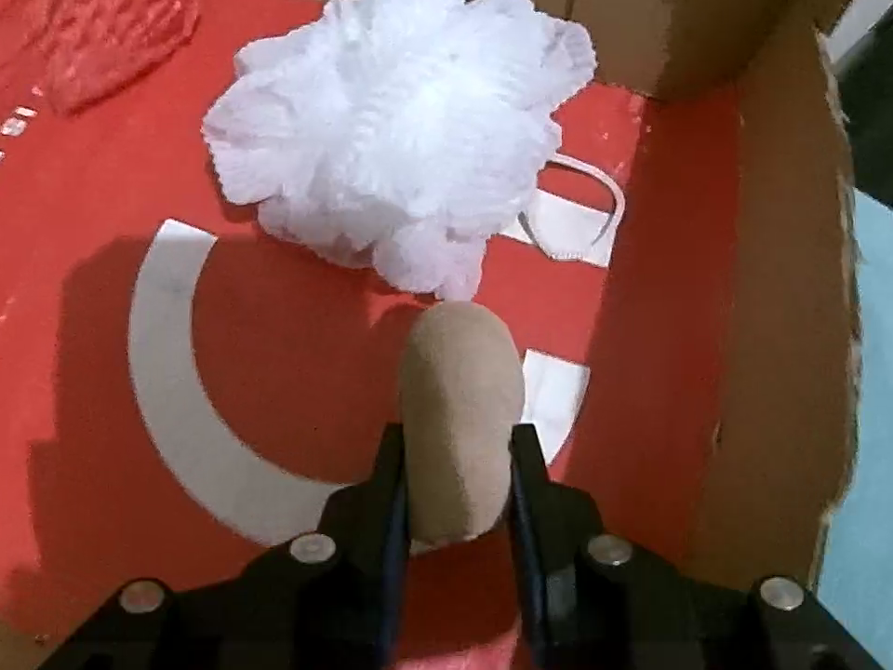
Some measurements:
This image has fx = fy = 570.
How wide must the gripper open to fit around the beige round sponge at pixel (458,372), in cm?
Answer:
2.3 centimeters.
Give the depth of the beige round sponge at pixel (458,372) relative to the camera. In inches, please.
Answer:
4.3 inches.
